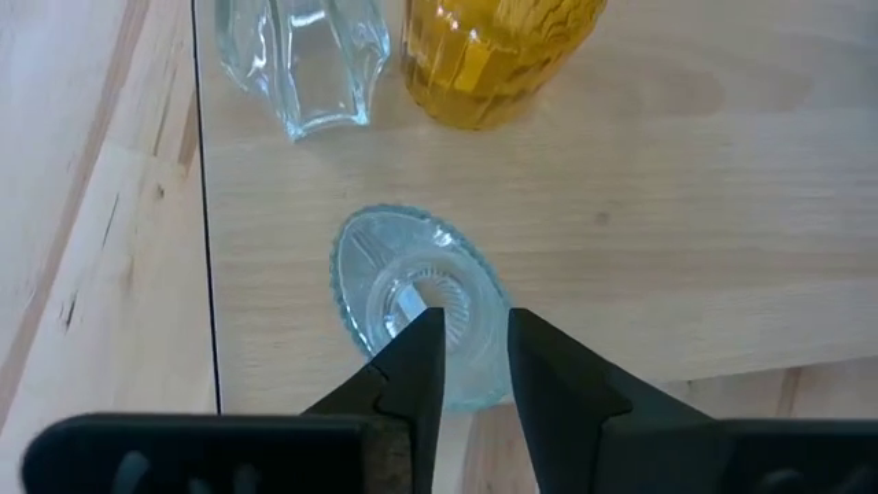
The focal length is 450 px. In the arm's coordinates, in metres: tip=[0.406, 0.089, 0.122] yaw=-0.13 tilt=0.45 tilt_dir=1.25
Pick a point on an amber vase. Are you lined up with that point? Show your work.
Amber vase: pixel (480, 56)
Spot straight below the gripper: (447, 312)
Offset right in the image ~ 0.004 m
Offset up in the image ~ 0.081 m
Image right, in the arm's axes = (cos(yaw), sin(yaw)) = (cos(-0.13), sin(-0.13)) = (0.992, -0.130)
Image up, in the arm's axes = (-sin(yaw), cos(yaw)) = (0.130, 0.992)
Move = offset right * image right + offset up * image up = 0.004 * (0.992, -0.130) + 0.081 * (0.130, 0.992) = (0.014, 0.080) m
New position = tip + move = (0.406, 0.089) + (0.014, 0.080) = (0.420, 0.169) m
Length of the move = sqrt(0.014**2 + 0.080**2) = 0.081 m
Lined up (within 0.02 m)? 0.081 >= 0.02, so no
